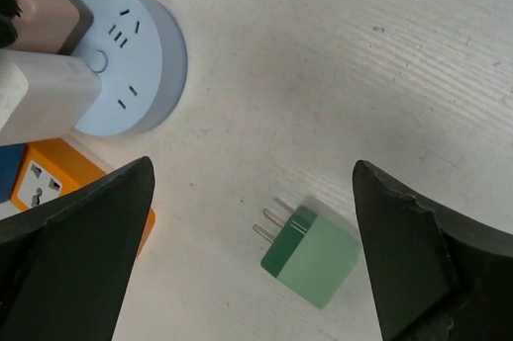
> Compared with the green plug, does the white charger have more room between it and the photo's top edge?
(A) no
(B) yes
(A) no
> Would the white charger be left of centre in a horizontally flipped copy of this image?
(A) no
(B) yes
(A) no
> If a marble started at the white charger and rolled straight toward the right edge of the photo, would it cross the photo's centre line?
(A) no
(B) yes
(B) yes
